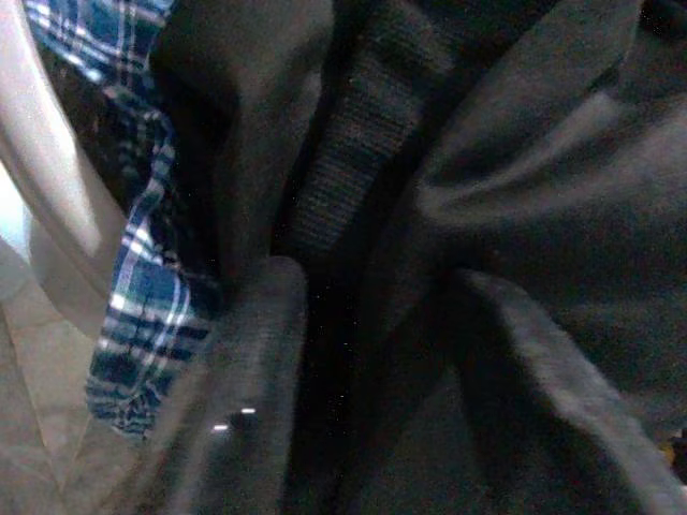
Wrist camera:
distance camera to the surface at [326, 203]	10.0 cm
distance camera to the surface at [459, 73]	9.2 cm
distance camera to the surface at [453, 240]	9.3 cm
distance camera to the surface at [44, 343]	62.2 cm
